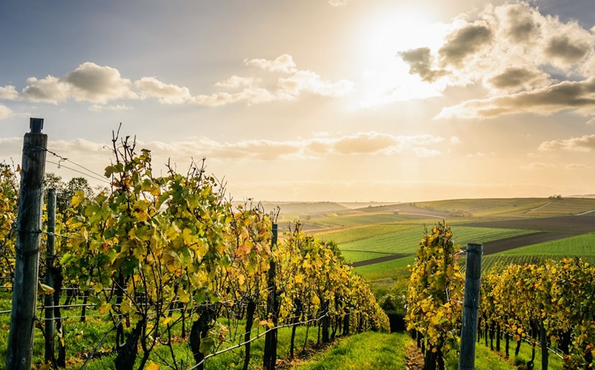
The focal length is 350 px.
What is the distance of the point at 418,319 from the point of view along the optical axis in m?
9.99

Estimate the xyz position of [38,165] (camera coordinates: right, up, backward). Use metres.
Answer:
(-2.37, 0.18, -3.22)

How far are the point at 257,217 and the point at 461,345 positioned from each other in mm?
4621

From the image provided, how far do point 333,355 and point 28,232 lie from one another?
12.0 meters

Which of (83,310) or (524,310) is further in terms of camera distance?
(524,310)

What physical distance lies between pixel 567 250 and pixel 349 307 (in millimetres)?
64162

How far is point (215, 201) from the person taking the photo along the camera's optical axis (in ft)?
20.1

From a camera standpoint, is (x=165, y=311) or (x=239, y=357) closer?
(x=165, y=311)

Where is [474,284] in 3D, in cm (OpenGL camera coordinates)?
(228, -127, -453)

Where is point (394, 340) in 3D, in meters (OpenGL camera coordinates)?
(6.49, -10.39, -23.55)

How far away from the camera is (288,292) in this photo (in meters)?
12.4

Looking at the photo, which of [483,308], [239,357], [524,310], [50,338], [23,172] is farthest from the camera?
[483,308]

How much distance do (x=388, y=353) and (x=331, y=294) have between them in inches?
159

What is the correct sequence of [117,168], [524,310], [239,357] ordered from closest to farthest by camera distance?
[117,168] → [239,357] → [524,310]

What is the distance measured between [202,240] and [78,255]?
1519 mm

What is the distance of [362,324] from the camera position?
3572cm

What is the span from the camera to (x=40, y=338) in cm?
997

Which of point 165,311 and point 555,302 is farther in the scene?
point 555,302

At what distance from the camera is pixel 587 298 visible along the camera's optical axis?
10078mm

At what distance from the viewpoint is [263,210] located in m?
8.29

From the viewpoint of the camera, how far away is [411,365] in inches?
666

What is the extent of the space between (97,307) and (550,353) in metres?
33.4

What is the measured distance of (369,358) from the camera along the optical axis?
1263cm
